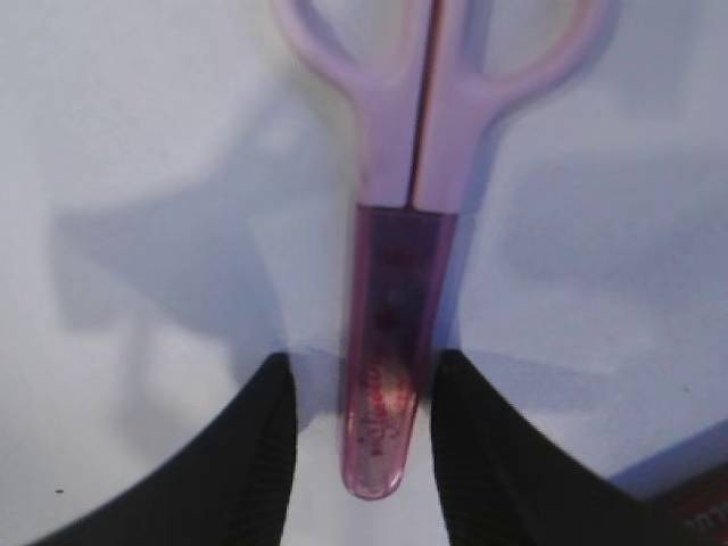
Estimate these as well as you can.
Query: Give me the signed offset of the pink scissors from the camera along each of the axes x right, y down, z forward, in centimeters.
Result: 1.1, -2.5, 9.9
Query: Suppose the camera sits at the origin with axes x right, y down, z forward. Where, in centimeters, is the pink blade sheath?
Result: 0.7, -0.1, 10.2
